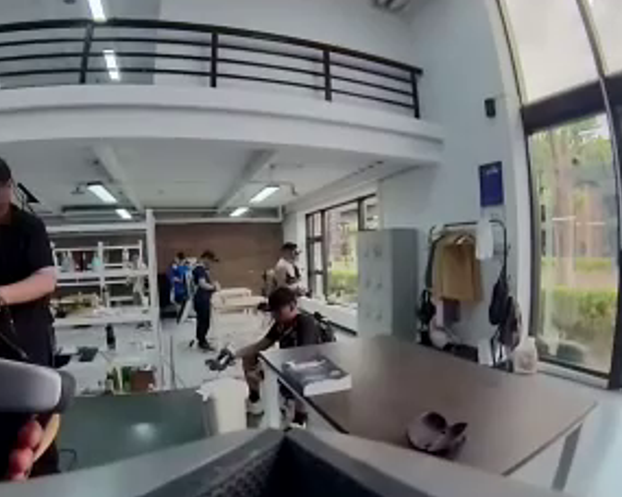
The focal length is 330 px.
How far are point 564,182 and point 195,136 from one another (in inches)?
141.40

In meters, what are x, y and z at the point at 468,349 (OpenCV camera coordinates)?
(1.815, 1.136, 3.513)

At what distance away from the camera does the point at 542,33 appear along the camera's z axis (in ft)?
9.346

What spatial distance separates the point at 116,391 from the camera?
115.21 inches

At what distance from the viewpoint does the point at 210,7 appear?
3235 millimetres

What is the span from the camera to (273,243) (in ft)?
20.739

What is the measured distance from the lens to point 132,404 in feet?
8.474

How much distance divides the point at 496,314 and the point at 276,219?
4.444 meters

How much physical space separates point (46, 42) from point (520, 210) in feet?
16.596

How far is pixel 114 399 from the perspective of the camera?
2.630 metres

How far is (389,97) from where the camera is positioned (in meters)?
4.078

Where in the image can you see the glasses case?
(439, 432)

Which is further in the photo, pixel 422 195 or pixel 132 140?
pixel 422 195

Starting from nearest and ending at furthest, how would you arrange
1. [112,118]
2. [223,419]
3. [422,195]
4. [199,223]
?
[223,419]
[112,118]
[422,195]
[199,223]

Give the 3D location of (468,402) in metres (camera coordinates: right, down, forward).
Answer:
(0.531, 0.502, 0.984)

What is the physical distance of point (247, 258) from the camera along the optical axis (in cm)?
613.9

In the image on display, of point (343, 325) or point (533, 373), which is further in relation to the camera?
point (343, 325)

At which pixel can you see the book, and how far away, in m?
[315,369], 1.218 m

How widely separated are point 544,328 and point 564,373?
0.521m
